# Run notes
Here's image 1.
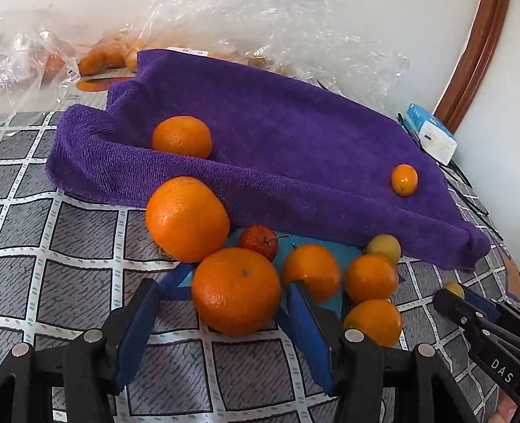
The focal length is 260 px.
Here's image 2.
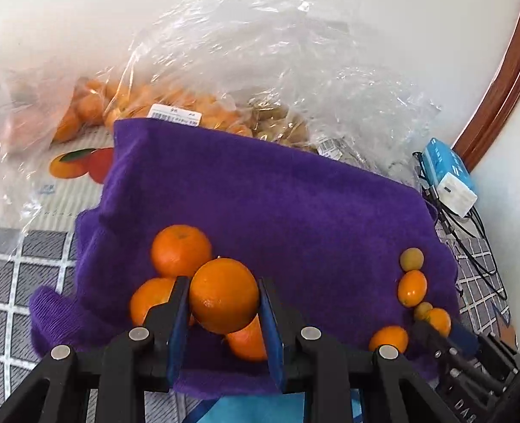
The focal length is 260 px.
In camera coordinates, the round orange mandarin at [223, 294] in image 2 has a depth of 10 centimetres.
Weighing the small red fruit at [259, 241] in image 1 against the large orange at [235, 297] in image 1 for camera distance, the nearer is the large orange.
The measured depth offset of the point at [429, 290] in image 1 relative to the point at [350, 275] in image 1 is 4 centimetres.
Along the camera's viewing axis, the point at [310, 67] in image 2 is 29 centimetres out.
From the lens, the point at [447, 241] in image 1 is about 19 centimetres away.
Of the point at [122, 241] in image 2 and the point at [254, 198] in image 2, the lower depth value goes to the point at [122, 241] in image 2.
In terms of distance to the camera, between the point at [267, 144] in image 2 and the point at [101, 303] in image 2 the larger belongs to the point at [267, 144] in image 2.
